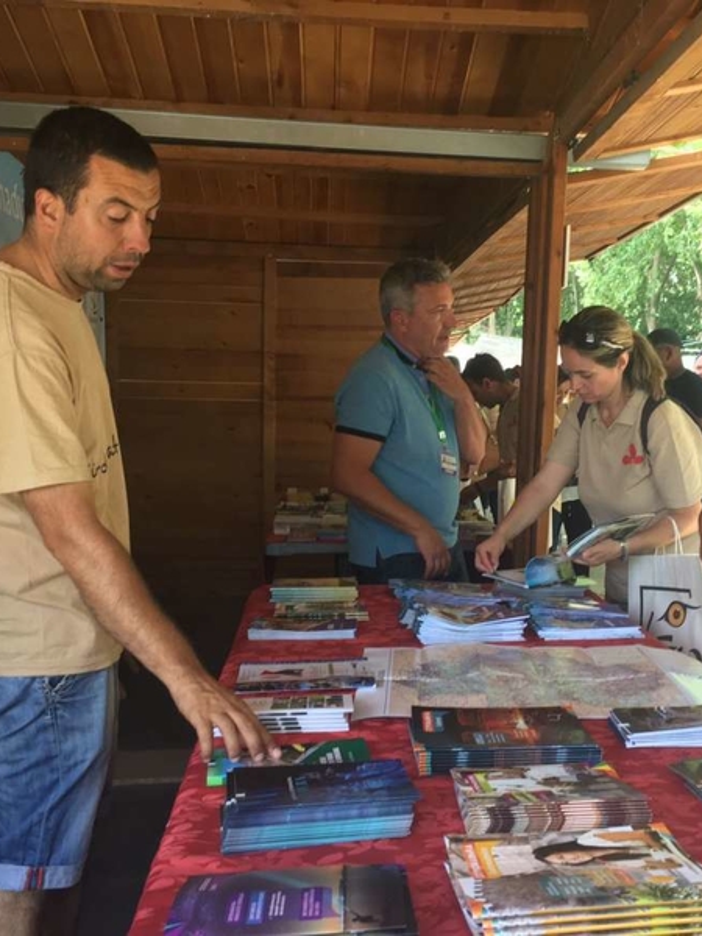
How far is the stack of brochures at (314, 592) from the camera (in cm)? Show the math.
Endpoints: (269, 592), (358, 590)
Actual size ≈ 23.3 cm
Size in pixels = √((358 - 269)² + (592 - 590)²) = 89 px
Focal length ≈ 980 px
Depth = focal length × actual size / size in pixels = 980 × 23.3 / 89 = 256.6 cm
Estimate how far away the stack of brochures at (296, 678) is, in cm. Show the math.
Endpoints: (236, 679), (375, 674)
Actual size ≈ 25.8 cm
Size in pixels = √((375 - 236)² + (679 - 674)²) = 139 px
Depth = focal length × actual size / size in pixels = 980 × 25.8 / 139 = 181.9 cm
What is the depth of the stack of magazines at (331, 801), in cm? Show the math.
Endpoints: (220, 812), (418, 801)
Actual size ≈ 24.4 cm
Size in pixels = √((418 - 220)² + (812 - 801)²) = 198 px
Depth = focal length × actual size / size in pixels = 980 × 24.4 / 198 = 120.8 cm
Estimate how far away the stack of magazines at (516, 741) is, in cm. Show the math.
Endpoints: (410, 741), (595, 741)
Actual size ≈ 27.5 cm
Size in pixels = 595 - 410 = 185 px
Depth = focal length × actual size / size in pixels = 980 × 27.5 / 185 = 145.7 cm
